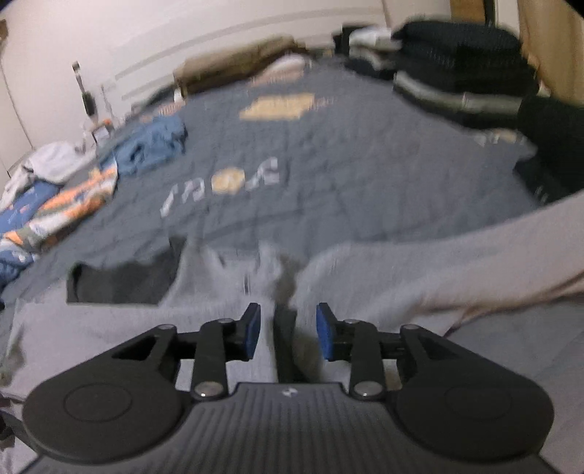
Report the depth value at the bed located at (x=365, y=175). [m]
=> 0.361
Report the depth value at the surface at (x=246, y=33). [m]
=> 1.195
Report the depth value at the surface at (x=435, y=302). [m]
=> 0.185
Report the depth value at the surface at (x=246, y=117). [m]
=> 0.676
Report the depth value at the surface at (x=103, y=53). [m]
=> 1.139
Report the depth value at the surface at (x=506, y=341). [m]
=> 0.158
